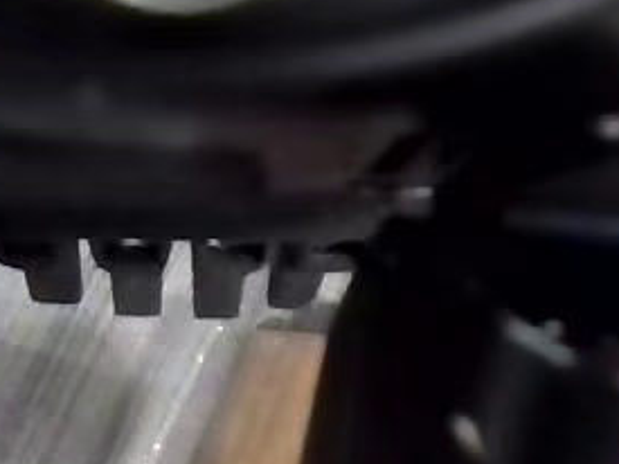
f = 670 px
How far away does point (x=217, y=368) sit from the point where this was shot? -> 68.1 cm
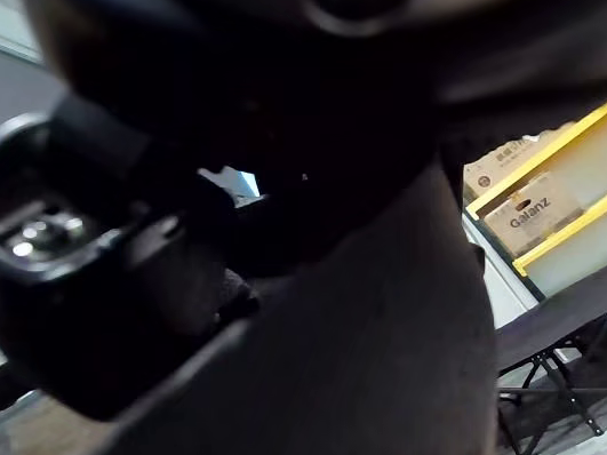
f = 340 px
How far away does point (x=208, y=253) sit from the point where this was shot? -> 7.0 cm
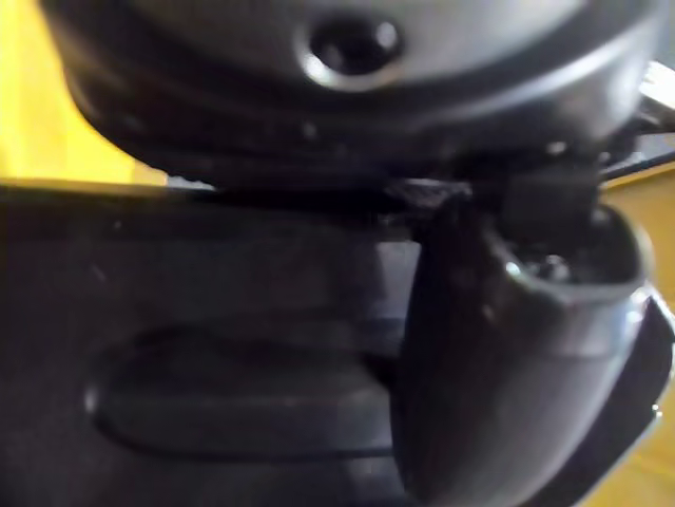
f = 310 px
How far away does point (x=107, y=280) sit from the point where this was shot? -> 7.2 cm
